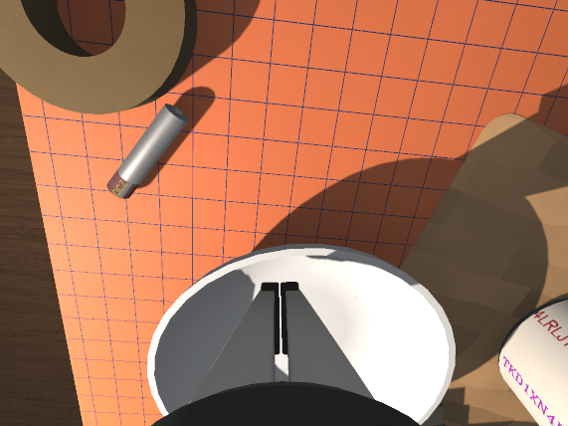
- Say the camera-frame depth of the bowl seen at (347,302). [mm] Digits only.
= 167
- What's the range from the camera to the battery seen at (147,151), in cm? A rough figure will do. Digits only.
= 12
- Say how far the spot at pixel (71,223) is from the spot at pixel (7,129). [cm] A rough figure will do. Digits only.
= 108
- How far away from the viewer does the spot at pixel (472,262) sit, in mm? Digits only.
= 165
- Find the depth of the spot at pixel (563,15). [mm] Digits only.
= 120
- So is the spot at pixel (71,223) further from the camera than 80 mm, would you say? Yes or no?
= Yes.
